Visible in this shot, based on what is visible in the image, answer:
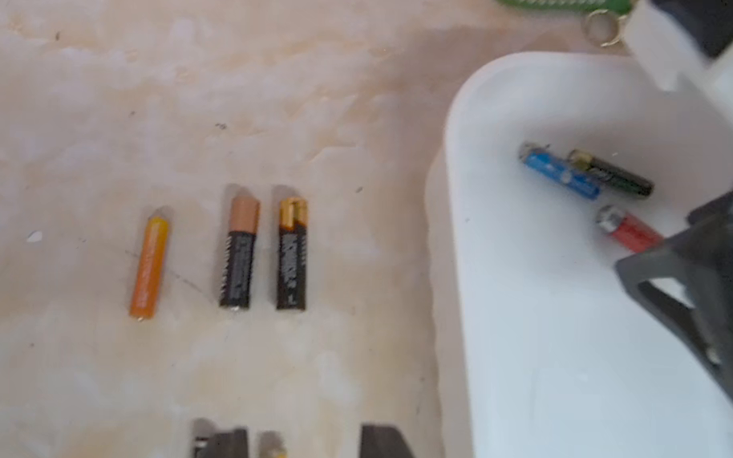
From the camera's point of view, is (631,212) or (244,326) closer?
(244,326)

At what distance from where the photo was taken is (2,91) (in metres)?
0.248

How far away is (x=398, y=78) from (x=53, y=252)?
19.8 cm

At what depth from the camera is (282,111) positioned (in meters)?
0.282

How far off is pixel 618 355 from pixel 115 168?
26.0cm

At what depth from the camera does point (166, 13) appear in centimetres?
28.1

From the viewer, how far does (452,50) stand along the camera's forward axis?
31.8 cm

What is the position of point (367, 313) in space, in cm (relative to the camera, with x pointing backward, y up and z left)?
(-26.6, -3.6, 0.1)

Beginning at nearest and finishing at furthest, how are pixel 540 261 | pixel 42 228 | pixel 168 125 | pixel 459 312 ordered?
pixel 459 312
pixel 42 228
pixel 168 125
pixel 540 261

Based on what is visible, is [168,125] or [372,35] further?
[372,35]

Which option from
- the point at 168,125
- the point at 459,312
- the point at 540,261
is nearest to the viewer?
the point at 459,312

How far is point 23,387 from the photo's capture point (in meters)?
0.223

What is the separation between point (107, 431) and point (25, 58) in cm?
17.9

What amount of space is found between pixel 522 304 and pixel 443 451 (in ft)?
0.249

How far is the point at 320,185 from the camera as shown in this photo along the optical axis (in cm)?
27.6

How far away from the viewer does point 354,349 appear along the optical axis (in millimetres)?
260

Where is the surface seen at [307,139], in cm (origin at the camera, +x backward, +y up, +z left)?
(-28.1, 4.5, 3.2)

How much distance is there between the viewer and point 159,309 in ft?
0.799

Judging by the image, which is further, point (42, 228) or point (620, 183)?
point (620, 183)

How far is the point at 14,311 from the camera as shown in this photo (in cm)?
22.8

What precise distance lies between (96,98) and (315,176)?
0.395 feet

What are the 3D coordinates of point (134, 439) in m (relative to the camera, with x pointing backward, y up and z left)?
(-0.229, -0.082, 0.099)
